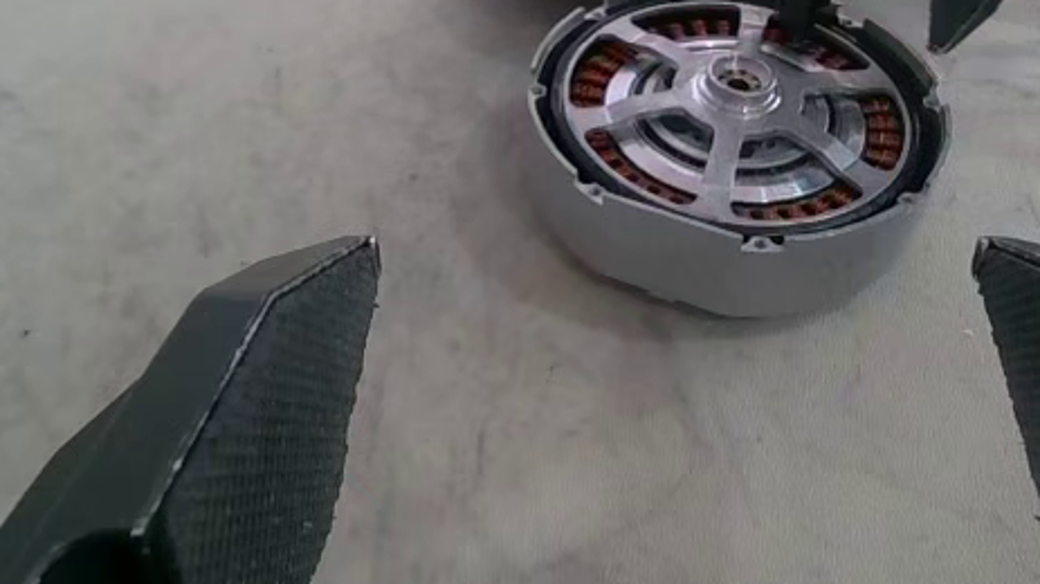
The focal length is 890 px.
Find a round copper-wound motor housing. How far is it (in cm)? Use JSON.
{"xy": [737, 169], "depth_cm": 19.9}
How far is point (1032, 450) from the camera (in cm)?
9.2
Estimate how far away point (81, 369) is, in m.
0.176
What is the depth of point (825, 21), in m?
0.236
